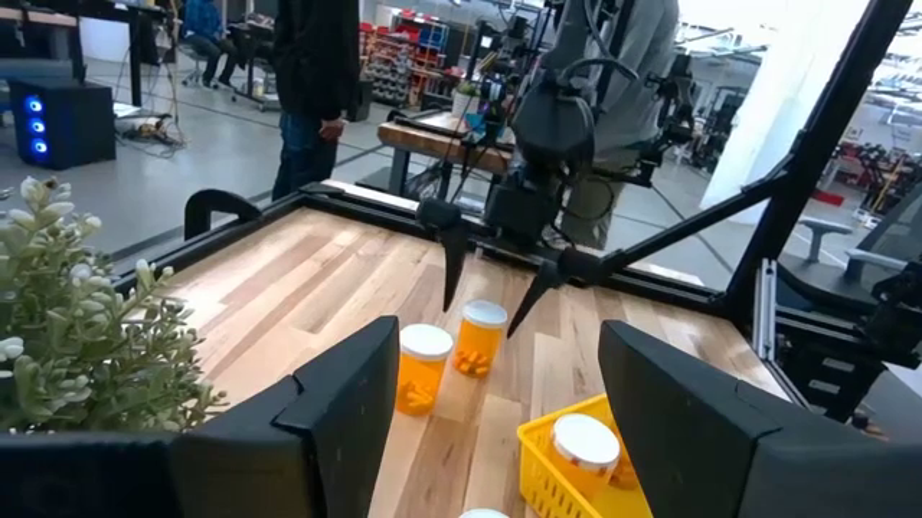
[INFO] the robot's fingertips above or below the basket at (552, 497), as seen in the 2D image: Above
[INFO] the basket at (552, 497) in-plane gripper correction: 4.8cm right and 19.5cm down
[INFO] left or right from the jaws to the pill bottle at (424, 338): Left
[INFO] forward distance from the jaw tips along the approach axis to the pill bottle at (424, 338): 24.3cm
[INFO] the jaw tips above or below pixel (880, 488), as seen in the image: Above
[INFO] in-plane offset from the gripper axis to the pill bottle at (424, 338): 4.4cm left and 13.4cm down
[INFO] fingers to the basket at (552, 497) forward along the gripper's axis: 14.0cm
